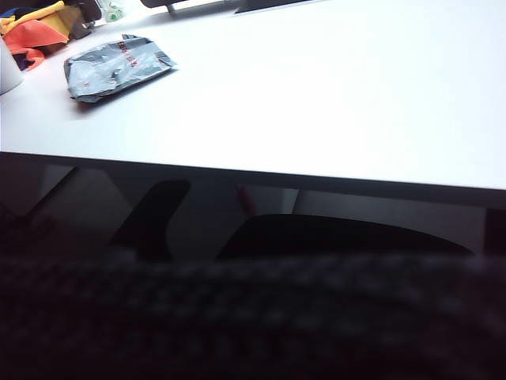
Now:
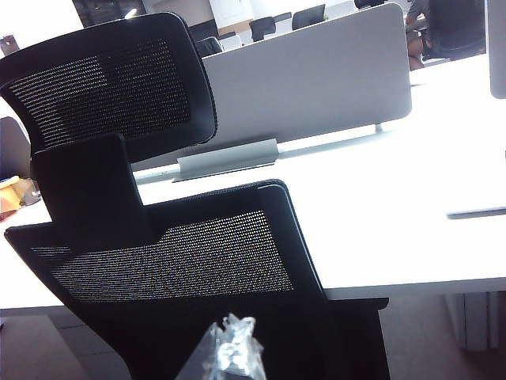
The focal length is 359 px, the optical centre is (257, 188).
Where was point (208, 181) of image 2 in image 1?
[282, 12]
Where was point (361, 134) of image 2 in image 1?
out of view
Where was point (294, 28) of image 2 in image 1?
out of view
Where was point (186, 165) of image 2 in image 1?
out of view
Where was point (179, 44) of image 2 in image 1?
out of view
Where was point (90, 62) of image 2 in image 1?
out of view
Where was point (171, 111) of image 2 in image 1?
out of view
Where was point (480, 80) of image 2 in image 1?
out of view
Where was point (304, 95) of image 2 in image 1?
out of view
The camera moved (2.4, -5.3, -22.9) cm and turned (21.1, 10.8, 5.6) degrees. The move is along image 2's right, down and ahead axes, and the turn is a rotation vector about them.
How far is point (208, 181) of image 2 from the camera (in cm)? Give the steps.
In image 1: (282, 12)
Lens distortion: small
Corrected for the turn = (282, 12) rotated by (-21.1, -10.8, -5.6) degrees = (205, 158)
Disparity in y = 158 - 181 = -23 px
Pixels from centre = 158 - 188 = -30 px
Depth = (focal length × move down - pixels from centre × move ahead) / disparity = (359 × (-5.3) - (-30) × (-22.9)) / (-23) = (-1902.7 - 687) / (-23) = -2589.7 / (-23) = 112.6 cm
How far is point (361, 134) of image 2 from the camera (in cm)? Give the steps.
In image 1: out of view, so can't triangulate
Depth by eye ≈ 114.5 cm
